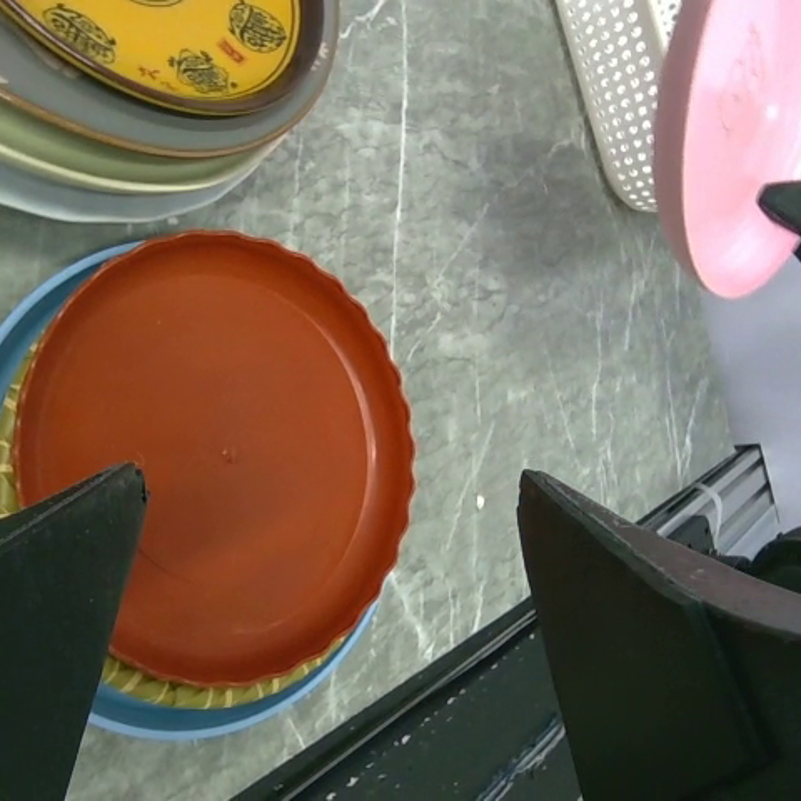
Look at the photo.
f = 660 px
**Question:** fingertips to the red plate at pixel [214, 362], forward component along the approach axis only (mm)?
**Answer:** Around 100 mm.

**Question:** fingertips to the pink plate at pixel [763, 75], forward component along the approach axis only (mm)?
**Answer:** Around 265 mm.

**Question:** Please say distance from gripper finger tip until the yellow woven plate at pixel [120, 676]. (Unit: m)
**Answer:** Around 0.125 m.

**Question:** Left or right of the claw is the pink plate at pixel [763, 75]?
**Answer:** Right.

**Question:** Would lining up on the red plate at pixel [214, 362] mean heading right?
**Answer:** Nope.

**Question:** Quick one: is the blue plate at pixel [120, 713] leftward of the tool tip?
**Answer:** Yep.

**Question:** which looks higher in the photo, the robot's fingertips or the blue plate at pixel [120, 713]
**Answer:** The robot's fingertips.

